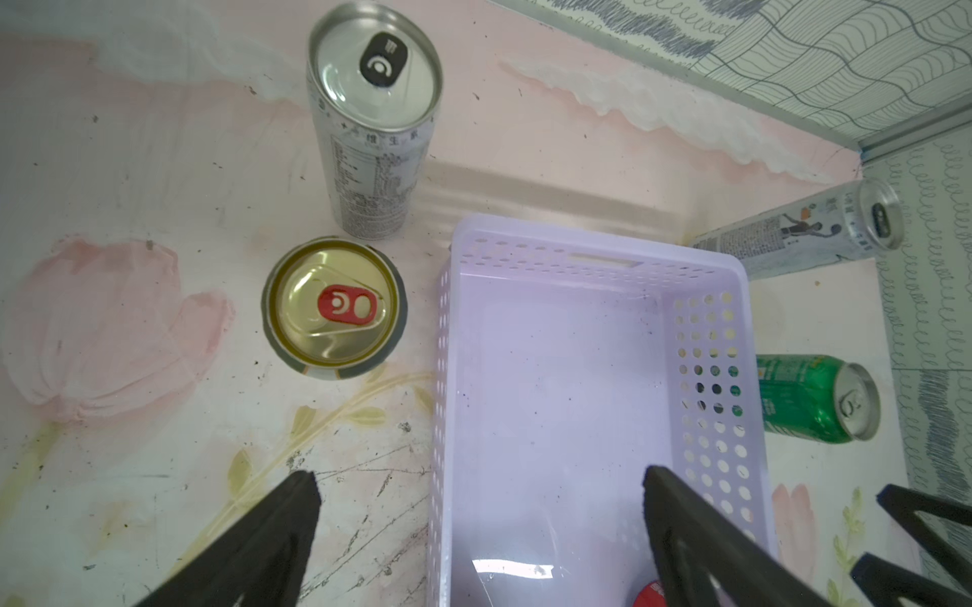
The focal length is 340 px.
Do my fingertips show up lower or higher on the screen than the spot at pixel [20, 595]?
Higher
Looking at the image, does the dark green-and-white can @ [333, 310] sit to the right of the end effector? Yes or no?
No
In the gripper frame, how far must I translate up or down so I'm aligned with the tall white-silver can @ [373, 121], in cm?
Up by 8.5 cm
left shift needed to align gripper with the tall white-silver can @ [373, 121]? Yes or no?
Yes
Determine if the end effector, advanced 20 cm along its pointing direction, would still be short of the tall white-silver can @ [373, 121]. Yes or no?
No
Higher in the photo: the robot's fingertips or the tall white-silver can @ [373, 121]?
The tall white-silver can @ [373, 121]
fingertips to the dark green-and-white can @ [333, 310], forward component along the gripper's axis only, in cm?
About 6.9 cm
